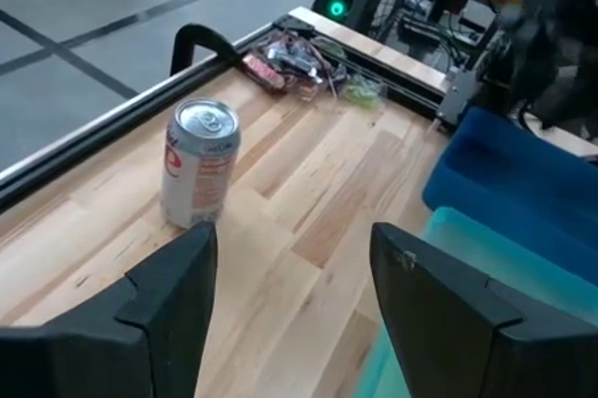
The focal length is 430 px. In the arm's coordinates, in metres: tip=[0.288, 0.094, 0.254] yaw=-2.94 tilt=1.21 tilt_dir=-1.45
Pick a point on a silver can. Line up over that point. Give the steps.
Silver can: pixel (201, 131)
Going straight down, the gripper lands: below the picture
Error right in the picture ≈ -0.031 m
Error up in the picture ≈ 0.222 m
Picture right, in the arm's axes = (cos(yaw), sin(yaw)) = (cos(-2.94), sin(-2.94)) = (-0.980, -0.200)
Picture up, in the arm's axes = (-sin(yaw), cos(yaw)) = (0.200, -0.980)
Move = error right × picture right + error up × picture up = -0.031 × (-0.980, -0.200) + 0.222 × (0.200, -0.980) = (0.075, -0.211) m
New position = tip + move = (0.288, 0.094) + (0.075, -0.211) = (0.363, -0.117) m
Length of the move = √(0.075² + (-0.211)²) = 0.224 m
Already lined up (within 0.02 m)? 0.224 ≥ 0.02, so no
